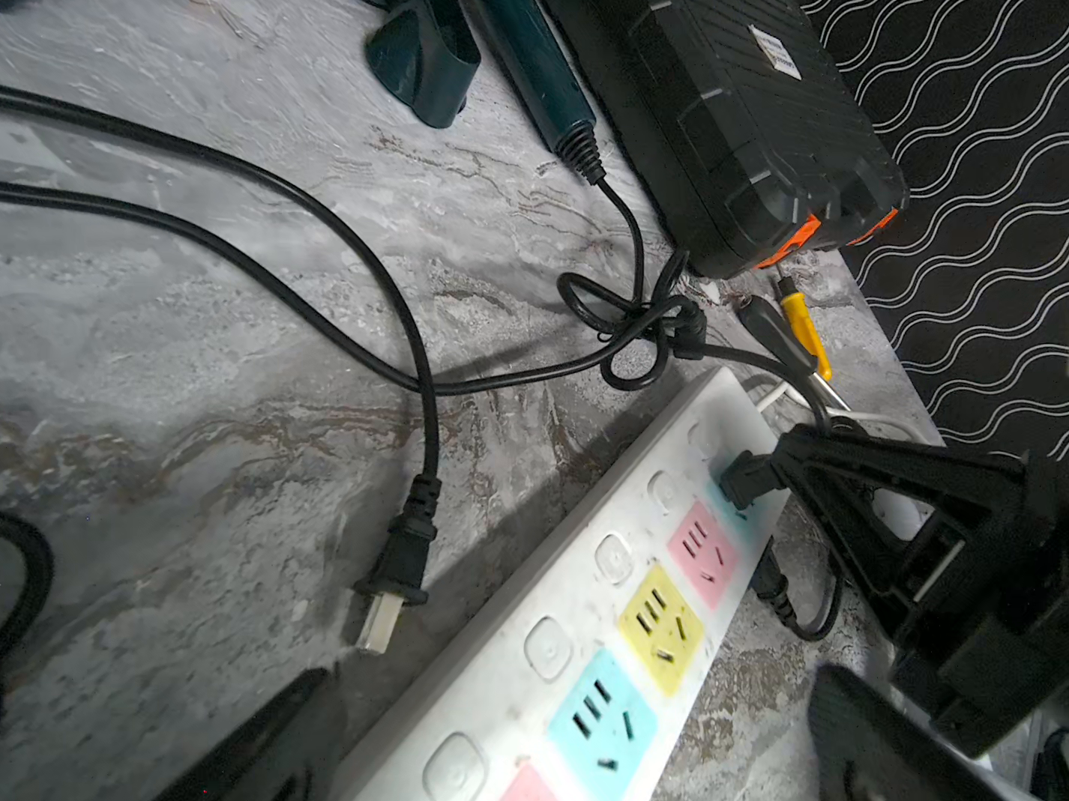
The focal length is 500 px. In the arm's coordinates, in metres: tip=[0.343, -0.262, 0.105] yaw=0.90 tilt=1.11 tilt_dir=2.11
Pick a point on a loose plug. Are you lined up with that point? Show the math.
Loose plug: at (398, 564)
Where the gripper would land if lowered vertically: (456, 706)
Offset right in the image ≈ -0.016 m
Offset up in the image ≈ 0.037 m
Image right, in the arm's axes = (cos(yaw), sin(yaw)) = (cos(0.90), sin(0.90)) = (0.622, 0.783)
Image up, in the arm's axes = (-sin(yaw), cos(yaw)) = (-0.783, 0.622)
Move = offset right × image right + offset up × image up = -0.016 × (0.622, 0.783) + 0.037 × (-0.783, 0.622) = (-0.039, 0.010) m
New position = tip + move = (0.343, -0.262) + (-0.039, 0.010) = (0.304, -0.252) m
Length of the move = √((-0.039)² + 0.010²) = 0.040 m
Lined up (within 0.02 m)? 0.040 ≥ 0.02, so no
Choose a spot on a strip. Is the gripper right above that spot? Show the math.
Strip: at (558, 689)
Where the gripper would land if lowered vertically: (456, 706)
Offset right in the image ≈ 0.031 m
Offset up in the image ≈ 0.004 m
Image right, in the arm's axes = (cos(yaw), sin(yaw)) = (cos(0.90), sin(0.90)) = (0.622, 0.783)
Image up, in the arm's axes = (-sin(yaw), cos(yaw)) = (-0.783, 0.622)
Move = offset right × image right + offset up × image up = 0.031 × (0.622, 0.783) + 0.004 × (-0.783, 0.622) = (0.016, 0.027) m
New position = tip + move = (0.343, -0.262) + (0.016, 0.027) = (0.359, -0.235) m
Length of the move = √(0.016² + 0.027²) = 0.031 m
Lined up (within 0.02 m)? 0.031 ≥ 0.02, so no
